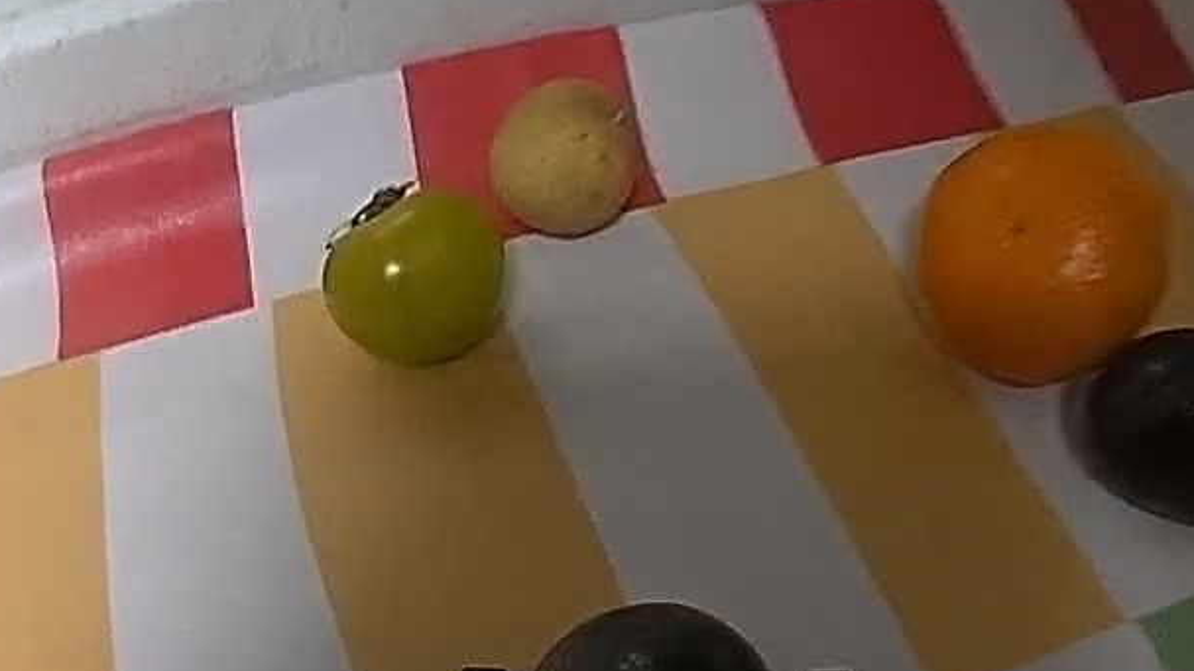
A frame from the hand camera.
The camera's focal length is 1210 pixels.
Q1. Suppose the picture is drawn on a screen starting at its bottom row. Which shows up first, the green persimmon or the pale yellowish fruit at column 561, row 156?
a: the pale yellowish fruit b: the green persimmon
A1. b

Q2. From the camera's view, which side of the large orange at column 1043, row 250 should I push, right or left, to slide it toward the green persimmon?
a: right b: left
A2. a

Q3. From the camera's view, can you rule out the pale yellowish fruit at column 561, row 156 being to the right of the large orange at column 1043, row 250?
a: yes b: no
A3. a

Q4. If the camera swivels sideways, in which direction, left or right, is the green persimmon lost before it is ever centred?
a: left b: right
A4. b

